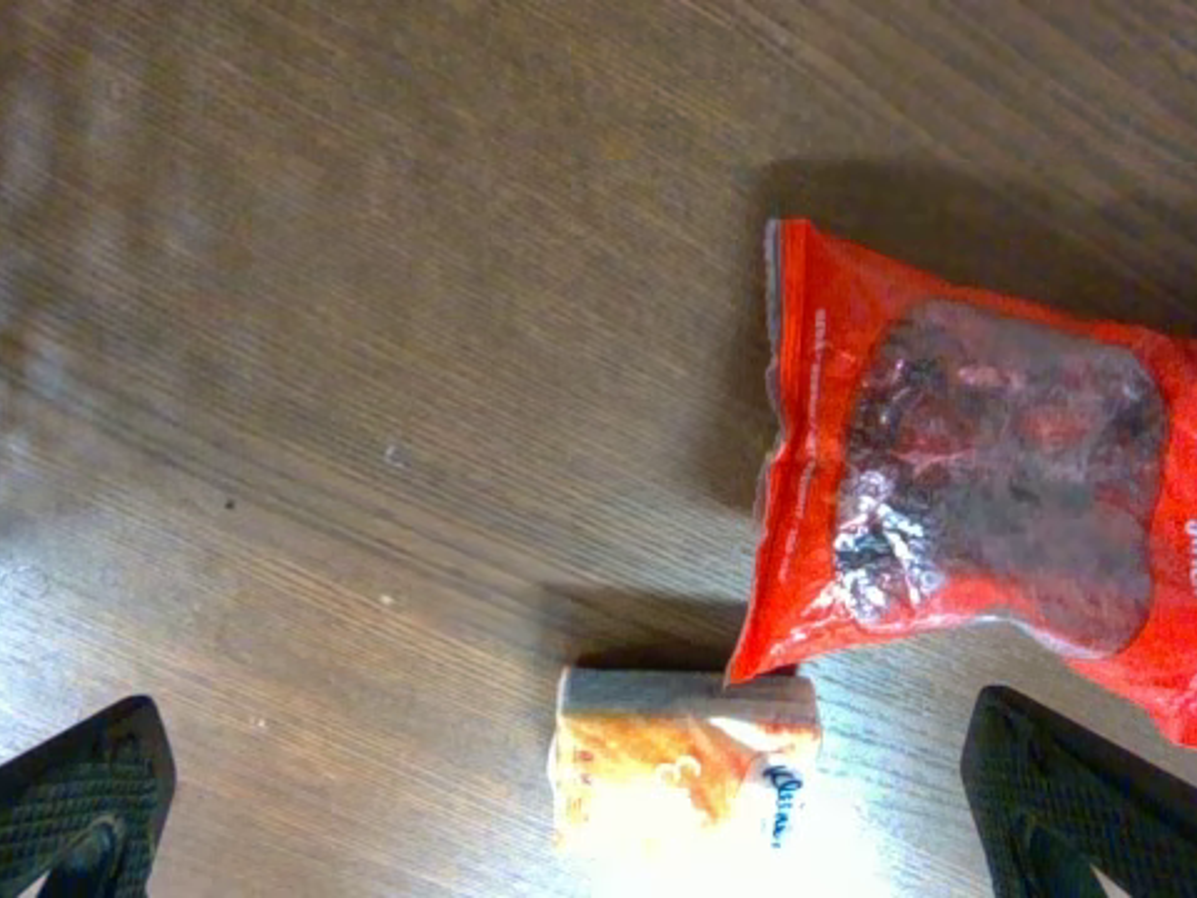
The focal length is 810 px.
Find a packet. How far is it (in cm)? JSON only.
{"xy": [684, 752], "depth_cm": 22.0}
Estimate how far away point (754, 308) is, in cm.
20.7
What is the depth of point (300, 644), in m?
0.246
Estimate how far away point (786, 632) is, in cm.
19.8
